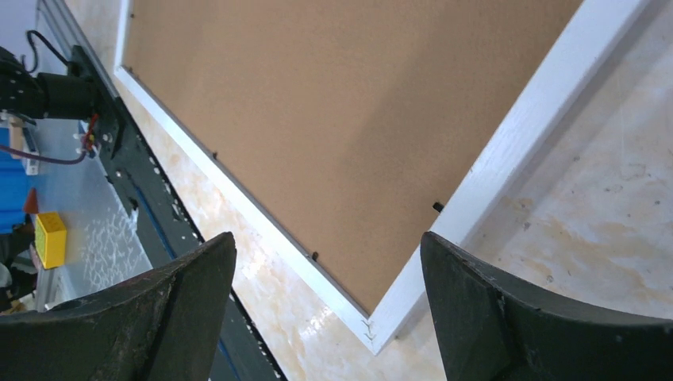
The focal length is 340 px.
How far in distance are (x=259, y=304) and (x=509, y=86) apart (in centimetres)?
28.2

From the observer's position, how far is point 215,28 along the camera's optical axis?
0.308 meters

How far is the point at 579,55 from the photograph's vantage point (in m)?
0.143

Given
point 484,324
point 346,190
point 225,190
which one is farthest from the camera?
point 225,190

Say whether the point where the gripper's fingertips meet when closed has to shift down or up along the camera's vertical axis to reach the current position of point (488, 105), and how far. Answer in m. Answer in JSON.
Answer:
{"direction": "up", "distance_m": 0.067}

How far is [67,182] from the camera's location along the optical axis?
0.649 metres

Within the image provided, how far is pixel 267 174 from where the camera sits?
0.288m

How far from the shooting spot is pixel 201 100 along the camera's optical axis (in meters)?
0.331

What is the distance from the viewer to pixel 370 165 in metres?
0.231

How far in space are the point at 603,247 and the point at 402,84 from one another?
0.137 meters

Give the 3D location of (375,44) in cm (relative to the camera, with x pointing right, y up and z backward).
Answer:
(2.5, 9.5, -21.9)

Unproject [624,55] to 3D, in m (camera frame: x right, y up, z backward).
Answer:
(0.128, 0.061, -0.150)

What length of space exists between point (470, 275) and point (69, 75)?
661 mm

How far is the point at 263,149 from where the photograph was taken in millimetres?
290

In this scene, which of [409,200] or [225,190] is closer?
[409,200]

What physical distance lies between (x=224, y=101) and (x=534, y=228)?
0.267 meters

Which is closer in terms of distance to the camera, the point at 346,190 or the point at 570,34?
the point at 570,34

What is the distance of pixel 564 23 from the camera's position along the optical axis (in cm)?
16.0

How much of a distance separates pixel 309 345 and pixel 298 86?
21.7cm

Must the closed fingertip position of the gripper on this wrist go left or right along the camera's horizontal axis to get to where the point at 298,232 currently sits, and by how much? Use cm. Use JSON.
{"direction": "left", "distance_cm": 2.6}

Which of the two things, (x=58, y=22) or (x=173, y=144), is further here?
(x=58, y=22)

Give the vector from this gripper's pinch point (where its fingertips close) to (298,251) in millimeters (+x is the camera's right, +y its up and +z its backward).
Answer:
(-26, -24, -115)

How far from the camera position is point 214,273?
0.403 feet

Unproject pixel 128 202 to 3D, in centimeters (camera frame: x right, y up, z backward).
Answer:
(-29.3, -1.3, -48.1)

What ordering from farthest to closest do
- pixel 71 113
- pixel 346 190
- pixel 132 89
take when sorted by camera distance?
pixel 71 113, pixel 132 89, pixel 346 190

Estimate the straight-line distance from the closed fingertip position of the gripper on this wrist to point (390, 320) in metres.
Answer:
0.097

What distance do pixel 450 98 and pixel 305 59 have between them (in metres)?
0.115
